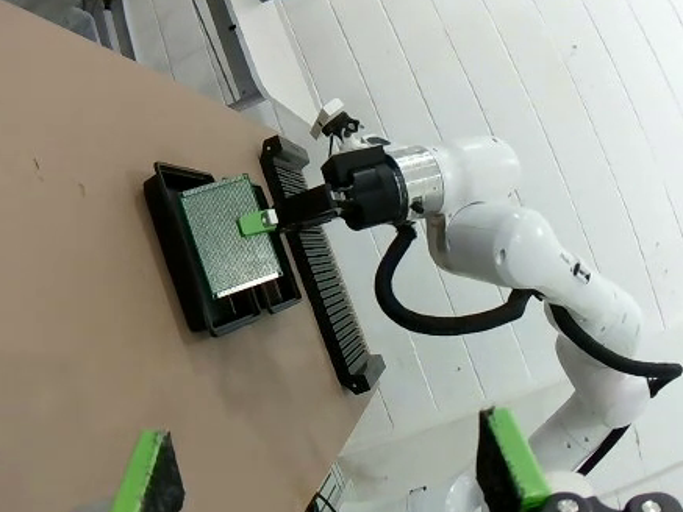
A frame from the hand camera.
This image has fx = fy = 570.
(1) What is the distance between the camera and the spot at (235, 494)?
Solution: ~20.2 in
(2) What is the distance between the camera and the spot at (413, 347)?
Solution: ~84.0 in
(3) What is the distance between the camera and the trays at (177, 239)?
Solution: ~21.9 in
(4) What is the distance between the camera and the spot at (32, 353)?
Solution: ~13.4 in
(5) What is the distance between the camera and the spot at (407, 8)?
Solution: ~84.0 in
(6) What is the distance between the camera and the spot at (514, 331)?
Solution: ~80.3 in
